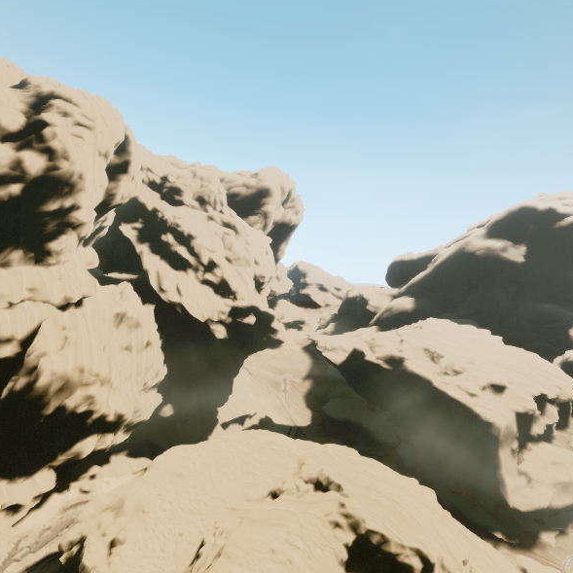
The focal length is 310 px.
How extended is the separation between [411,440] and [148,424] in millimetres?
37872

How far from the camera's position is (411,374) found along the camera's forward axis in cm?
4471

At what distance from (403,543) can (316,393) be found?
55167 millimetres

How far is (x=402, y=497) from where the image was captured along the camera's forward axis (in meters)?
22.0

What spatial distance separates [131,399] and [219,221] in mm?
34447

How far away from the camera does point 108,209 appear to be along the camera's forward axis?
36.9 metres

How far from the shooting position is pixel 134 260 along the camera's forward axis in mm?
49314

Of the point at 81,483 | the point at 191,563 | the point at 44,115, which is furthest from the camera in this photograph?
the point at 81,483

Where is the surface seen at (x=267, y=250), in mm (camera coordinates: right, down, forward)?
(-3933, -7143, 62151)

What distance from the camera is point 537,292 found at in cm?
6713

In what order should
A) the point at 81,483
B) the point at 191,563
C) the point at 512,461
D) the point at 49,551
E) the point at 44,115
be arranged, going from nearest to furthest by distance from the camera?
the point at 191,563, the point at 49,551, the point at 44,115, the point at 81,483, the point at 512,461

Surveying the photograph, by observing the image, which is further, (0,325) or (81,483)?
(81,483)

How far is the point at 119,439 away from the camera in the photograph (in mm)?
34276

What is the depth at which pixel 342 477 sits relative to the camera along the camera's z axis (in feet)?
64.4

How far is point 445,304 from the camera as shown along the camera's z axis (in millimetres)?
72490

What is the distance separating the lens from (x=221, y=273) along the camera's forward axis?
50.1 m

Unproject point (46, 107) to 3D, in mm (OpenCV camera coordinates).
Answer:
(-21916, -16293, 28447)

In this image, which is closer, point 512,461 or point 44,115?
point 44,115

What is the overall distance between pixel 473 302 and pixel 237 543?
223ft

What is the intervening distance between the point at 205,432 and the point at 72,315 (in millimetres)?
27299

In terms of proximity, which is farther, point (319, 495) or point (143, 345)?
point (143, 345)

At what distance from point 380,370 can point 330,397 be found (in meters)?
20.1

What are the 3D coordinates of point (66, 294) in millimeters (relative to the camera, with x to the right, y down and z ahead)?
(-19998, 718, 28038)
